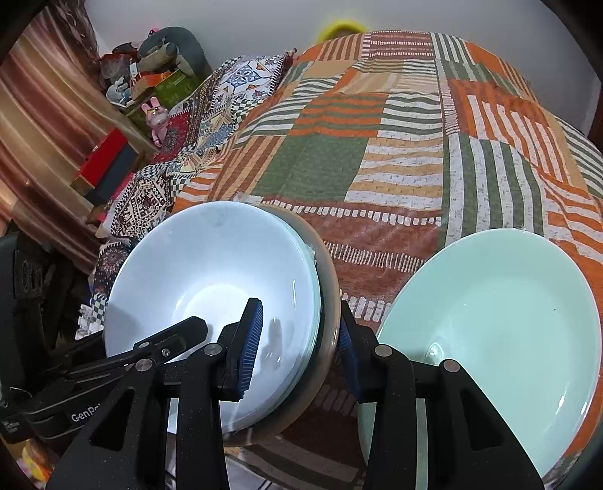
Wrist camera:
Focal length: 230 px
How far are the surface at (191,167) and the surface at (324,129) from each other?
Roughly 15.2 inches in a straight line.

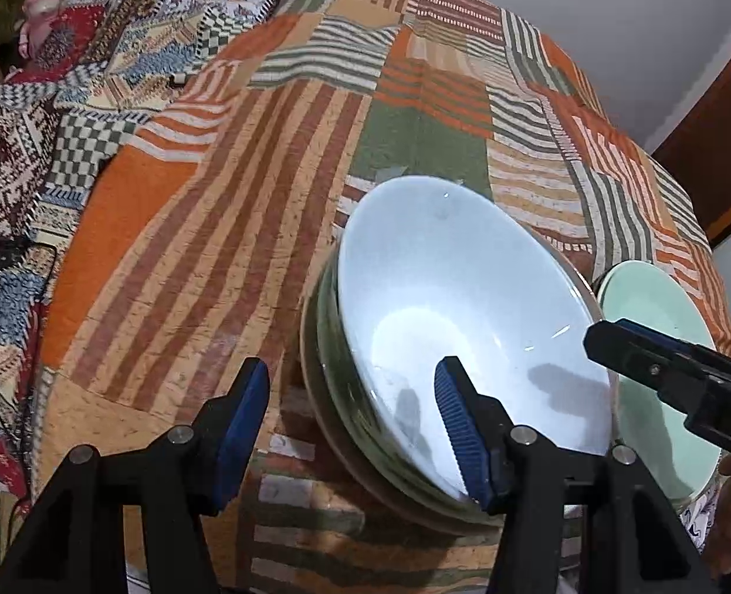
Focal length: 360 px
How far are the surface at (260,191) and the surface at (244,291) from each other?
Roughly 2.7 inches in a straight line.

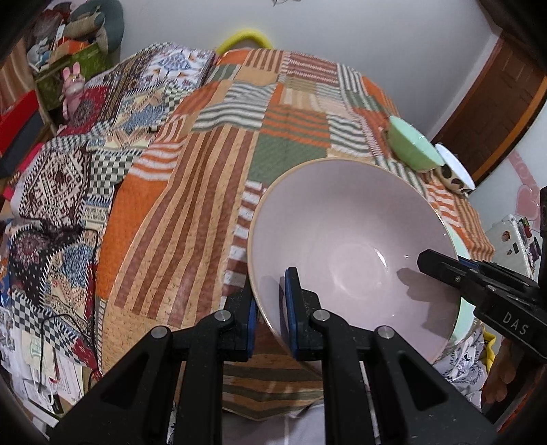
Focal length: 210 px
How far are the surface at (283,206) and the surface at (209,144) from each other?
Roughly 7.9 inches in a straight line.

